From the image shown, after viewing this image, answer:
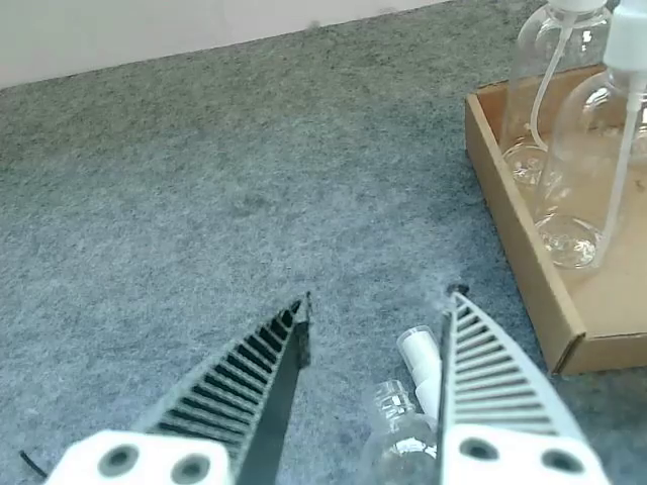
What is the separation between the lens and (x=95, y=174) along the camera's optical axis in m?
0.334

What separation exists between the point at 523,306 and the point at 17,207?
33.6cm

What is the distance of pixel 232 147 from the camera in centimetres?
32.4

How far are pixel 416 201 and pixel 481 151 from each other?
4.5cm

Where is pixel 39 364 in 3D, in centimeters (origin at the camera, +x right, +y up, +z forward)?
(-15.3, -6.7, 24.7)

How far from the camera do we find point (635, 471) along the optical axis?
0.172m

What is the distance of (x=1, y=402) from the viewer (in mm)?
238

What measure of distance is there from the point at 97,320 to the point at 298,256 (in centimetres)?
11.8

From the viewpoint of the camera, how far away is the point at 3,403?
0.238 m

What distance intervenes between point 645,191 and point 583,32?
0.099 m

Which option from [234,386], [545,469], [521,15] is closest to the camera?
[545,469]

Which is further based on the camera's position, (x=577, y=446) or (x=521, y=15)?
(x=521, y=15)

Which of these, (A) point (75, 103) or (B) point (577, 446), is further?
(A) point (75, 103)

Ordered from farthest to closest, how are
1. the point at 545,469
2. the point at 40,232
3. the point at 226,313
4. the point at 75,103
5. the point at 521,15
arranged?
the point at 75,103
the point at 521,15
the point at 40,232
the point at 226,313
the point at 545,469

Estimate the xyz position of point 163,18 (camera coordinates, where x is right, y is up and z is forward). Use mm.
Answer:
(-135, 188, 388)

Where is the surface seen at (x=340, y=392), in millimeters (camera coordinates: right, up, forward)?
(8, -70, 209)

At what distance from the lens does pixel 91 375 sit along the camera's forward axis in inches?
9.37

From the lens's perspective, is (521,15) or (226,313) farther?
(521,15)

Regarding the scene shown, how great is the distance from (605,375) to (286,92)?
0.274 meters

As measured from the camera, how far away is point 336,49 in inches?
14.65

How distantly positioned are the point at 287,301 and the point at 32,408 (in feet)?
0.459

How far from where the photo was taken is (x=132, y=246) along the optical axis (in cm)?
28.6

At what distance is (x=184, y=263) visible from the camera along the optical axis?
0.270m
